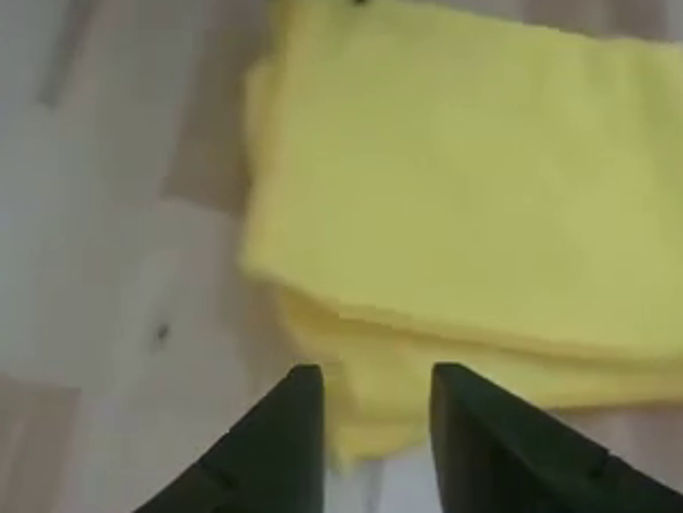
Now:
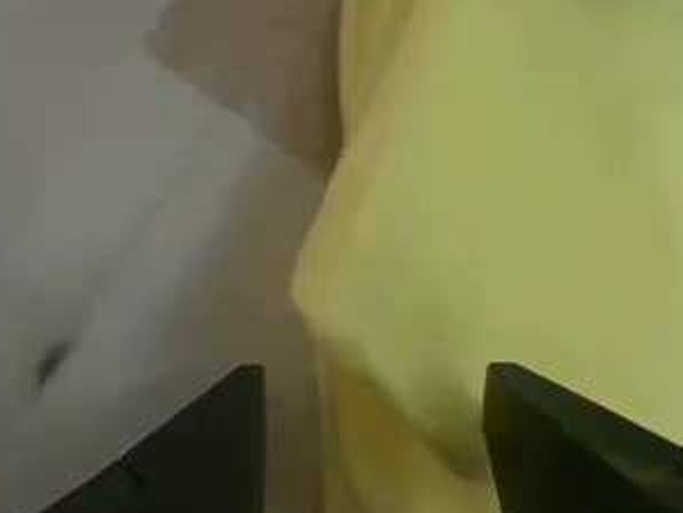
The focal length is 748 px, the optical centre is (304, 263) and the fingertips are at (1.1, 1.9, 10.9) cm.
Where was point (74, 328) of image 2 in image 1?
[168, 316]
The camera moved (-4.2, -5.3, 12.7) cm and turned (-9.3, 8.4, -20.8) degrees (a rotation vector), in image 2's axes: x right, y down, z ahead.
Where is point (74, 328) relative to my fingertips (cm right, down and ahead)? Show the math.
Match in image 1: (168, 316)
Lens distortion: small
Corrected for the turn = (168, 316) rotated by (9.3, -8.4, 20.8) degrees = (63, 122)
Parallax in y = 122 − 328 = -206 px
Pixels from centre = 122 − 263 = -141 px
Depth = (focal length × move down − pixels from centre × move ahead) ÷ parallax = (748 × (-5.3) − (-141) × 12.7) ÷ (-206) = (-3964.4 − (-1790.7)) ÷ (-206) = -2173.7 ÷ (-206) = 10.6 cm
Right of the camera = (x − centre x) × depth ÷ focal length = (74 − 304) × 10.6 ÷ 748 = -3.3 cm
Down from the camera = (y − centre y) × depth ÷ focal length = (328 − 263) × 10.6 ÷ 748 = 0.9 cm
Offset = (right, down, depth) − fingertips = (-3.3, 0.9, 10.6) − (1.1, 1.9, 10.9) = (-4.4, -1.0, -0.3) cm
Between the fingers? maybe
